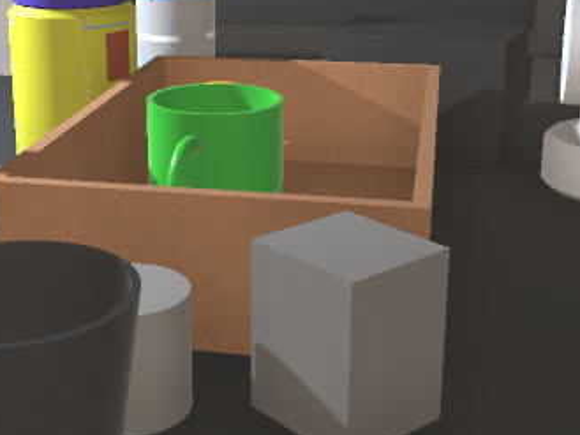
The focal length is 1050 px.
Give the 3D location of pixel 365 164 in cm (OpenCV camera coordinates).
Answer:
(5.3, -3.7, 74.3)

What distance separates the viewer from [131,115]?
665 mm

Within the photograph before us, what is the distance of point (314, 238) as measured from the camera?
41.2 cm

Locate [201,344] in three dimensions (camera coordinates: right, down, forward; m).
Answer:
(-0.040, 0.057, 0.478)

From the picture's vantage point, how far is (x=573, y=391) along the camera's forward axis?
45.3cm

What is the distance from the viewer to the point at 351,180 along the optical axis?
0.71 meters

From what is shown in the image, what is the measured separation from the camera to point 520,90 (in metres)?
0.79

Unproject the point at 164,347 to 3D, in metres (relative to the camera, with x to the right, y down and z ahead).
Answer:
(-0.048, 0.050, 0.404)

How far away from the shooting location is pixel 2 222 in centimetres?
47.2

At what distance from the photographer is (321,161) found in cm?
74.7

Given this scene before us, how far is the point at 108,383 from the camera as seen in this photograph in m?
0.31

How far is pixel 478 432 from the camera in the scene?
0.42 m
